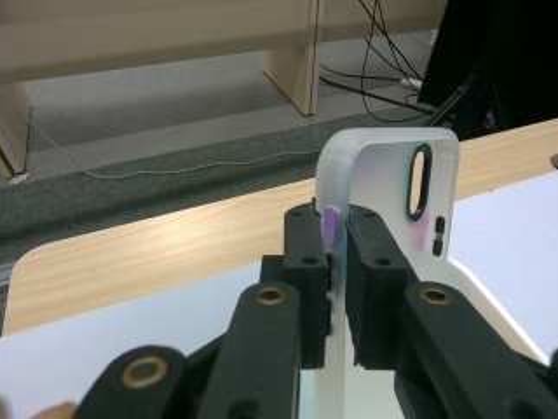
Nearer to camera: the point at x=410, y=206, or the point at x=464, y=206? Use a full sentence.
Of the two, the point at x=410, y=206 and the point at x=464, y=206, the one nearest the camera is the point at x=410, y=206.

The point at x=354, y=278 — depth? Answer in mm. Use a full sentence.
The z-distance from the camera to the point at x=354, y=278 is 87 millimeters.

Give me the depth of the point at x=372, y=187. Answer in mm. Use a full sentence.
The distance from the camera to the point at x=372, y=187 comes out to 153 millimeters.

